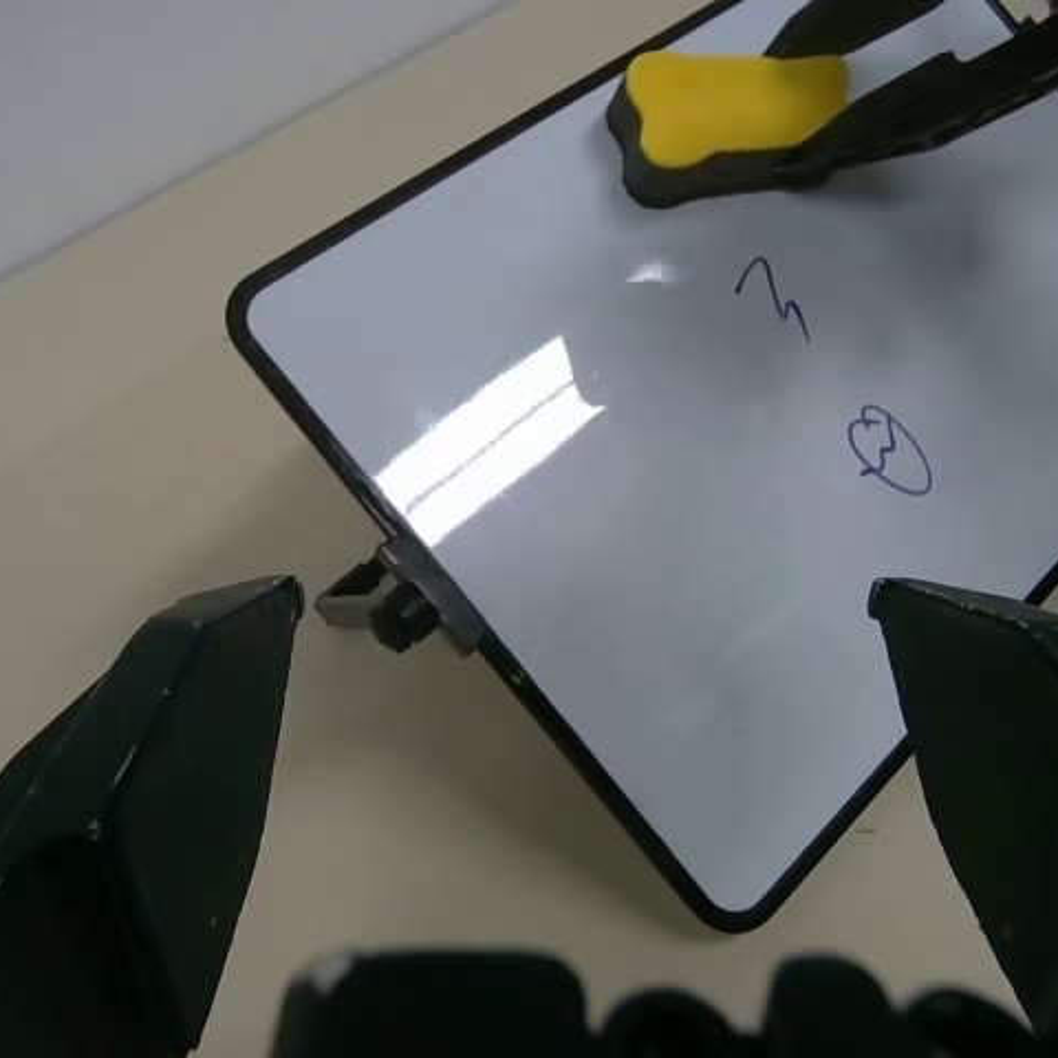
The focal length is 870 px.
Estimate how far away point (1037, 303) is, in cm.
26.8
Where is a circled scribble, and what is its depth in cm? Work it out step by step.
Location: (889, 452)
Endpoints: (851, 422), (929, 489)
Span in the image = sqrt((929 - 851)^2 + (489 - 422)^2) = 103 px
Physical span: about 3.0 cm
Distance = focal length * physical span / span in the image = 870 * 3.0 / 103 = 25.3 cm
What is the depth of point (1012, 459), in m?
0.25
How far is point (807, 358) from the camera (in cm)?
24.2
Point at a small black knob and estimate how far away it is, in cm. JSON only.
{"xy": [393, 613], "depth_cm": 19.6}
